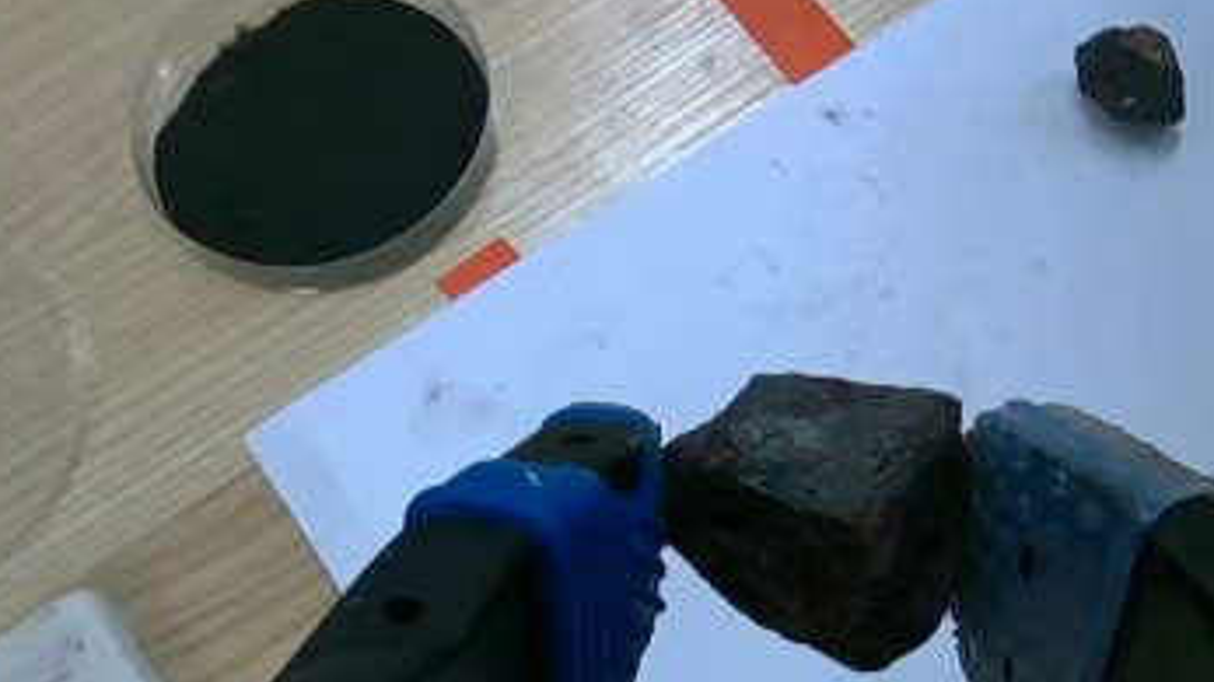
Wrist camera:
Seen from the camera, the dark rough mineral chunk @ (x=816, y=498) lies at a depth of 13.4 cm.
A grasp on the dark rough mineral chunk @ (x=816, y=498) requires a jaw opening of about 3.1 cm.
